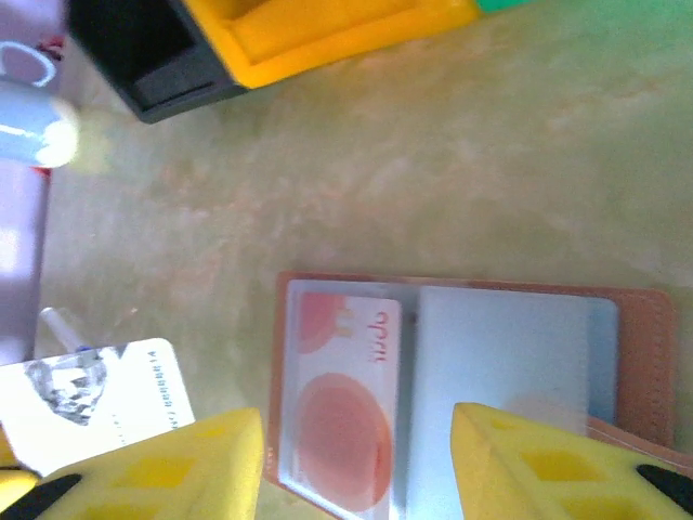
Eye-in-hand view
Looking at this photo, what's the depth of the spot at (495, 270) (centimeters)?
14.5

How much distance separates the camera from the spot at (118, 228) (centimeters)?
37.5

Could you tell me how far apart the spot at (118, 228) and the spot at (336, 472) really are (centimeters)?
30.9

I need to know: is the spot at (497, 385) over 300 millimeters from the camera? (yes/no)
No.

